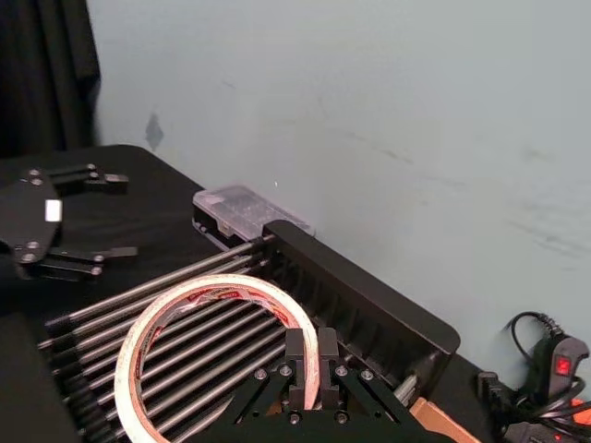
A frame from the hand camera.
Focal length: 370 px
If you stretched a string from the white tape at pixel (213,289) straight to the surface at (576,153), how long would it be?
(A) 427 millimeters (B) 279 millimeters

B

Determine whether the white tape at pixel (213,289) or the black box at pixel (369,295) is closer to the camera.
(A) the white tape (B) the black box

A

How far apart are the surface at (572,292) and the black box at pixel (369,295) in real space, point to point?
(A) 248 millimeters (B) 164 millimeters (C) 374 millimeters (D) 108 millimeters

B

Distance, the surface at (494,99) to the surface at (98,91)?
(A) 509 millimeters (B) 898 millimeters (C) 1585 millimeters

B

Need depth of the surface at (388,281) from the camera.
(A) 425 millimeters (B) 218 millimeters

A

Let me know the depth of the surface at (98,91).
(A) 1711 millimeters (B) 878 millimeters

B

